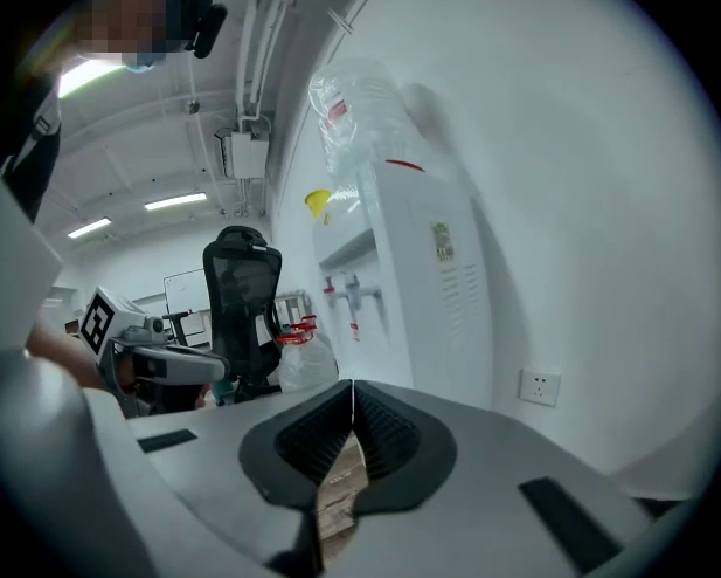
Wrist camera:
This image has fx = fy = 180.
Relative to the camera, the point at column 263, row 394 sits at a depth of 92.0 cm.
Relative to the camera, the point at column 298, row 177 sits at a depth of 148.5 cm.
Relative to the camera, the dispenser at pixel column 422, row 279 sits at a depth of 23.6 cm.
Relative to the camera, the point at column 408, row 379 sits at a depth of 22.2 cm.
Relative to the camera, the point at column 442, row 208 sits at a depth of 28.0 cm.
